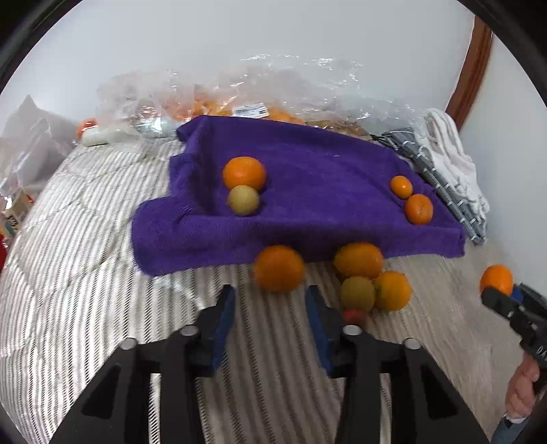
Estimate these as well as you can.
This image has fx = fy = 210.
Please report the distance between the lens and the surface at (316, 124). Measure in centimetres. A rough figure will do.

34 cm.

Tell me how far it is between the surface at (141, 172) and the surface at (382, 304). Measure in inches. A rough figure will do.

11 in.

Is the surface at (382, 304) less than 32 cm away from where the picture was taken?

Yep.

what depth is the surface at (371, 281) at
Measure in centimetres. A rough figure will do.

14 cm.

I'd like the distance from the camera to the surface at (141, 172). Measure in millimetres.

200 mm.

